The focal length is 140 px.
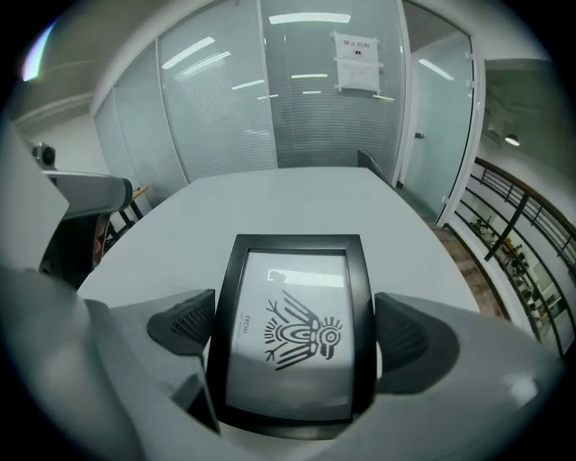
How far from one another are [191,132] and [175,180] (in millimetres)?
736

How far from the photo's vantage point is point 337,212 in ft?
1.083

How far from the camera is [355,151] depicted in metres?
1.082

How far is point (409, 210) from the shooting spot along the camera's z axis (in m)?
0.327

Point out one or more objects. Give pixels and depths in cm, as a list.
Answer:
- table (296, 194): 41.2 cm

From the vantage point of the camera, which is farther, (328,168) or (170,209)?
(328,168)

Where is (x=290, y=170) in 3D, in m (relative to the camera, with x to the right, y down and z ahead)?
(0.005, -0.258, 0.603)

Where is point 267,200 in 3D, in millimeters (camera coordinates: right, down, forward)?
(-63, -77, 396)

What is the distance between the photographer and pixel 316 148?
43.79 inches

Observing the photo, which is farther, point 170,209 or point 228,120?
point 228,120

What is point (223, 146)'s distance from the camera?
1.183 metres

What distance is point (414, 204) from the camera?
1833mm

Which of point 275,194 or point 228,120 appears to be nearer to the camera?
point 275,194

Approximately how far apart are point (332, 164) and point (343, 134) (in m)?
0.284

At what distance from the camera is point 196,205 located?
42.1 cm

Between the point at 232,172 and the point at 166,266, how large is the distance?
4.446ft

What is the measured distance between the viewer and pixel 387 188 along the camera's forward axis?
433mm

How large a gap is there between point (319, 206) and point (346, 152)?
1063mm
